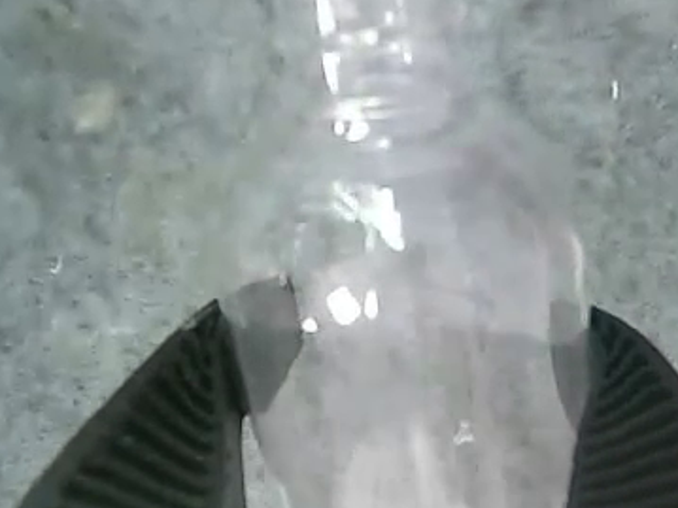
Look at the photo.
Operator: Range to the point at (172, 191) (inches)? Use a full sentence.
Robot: The point at (172, 191) appears at a camera distance of 6.2 inches.
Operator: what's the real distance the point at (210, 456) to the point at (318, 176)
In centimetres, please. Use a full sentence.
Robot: The straight-line distance between the point at (210, 456) and the point at (318, 176) is 6.2 centimetres.
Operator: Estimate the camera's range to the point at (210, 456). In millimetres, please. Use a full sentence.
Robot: The z-distance from the camera to the point at (210, 456) is 102 millimetres.
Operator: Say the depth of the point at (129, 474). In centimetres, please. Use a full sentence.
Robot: The z-distance from the camera to the point at (129, 474) is 9.6 centimetres.
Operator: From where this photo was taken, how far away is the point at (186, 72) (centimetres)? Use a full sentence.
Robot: The point at (186, 72) has a depth from the camera of 14.9 centimetres.
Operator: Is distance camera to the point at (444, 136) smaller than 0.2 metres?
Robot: yes
